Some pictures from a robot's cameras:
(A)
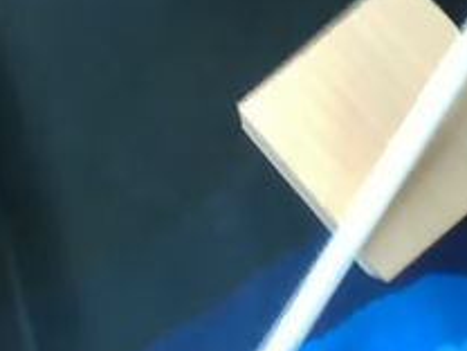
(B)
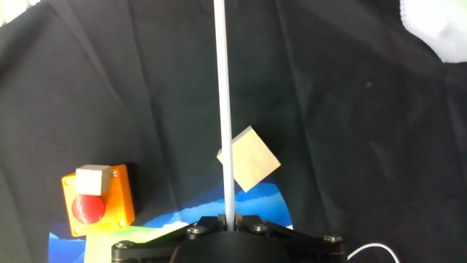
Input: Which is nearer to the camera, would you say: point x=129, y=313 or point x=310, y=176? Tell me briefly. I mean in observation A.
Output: Pretty sure it's point x=310, y=176.
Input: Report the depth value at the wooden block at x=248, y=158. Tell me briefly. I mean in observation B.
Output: Estimated at 16.6 inches.
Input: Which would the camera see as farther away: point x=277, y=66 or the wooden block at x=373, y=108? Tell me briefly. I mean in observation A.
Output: That would be point x=277, y=66.
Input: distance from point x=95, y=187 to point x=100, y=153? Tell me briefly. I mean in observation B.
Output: Best guess: 3.9 inches.
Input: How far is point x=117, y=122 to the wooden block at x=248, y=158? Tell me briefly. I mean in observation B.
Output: Around 7.8 inches, point to point.
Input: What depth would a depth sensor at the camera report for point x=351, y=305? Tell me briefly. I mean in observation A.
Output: 12.6 inches from the camera.
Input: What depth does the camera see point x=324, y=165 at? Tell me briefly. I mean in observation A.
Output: It's roughly 10.5 inches from the lens.
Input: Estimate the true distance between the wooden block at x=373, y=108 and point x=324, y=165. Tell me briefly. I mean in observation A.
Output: Looks like 0.8 inches.
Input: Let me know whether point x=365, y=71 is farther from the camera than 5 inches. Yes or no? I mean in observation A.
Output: Yes
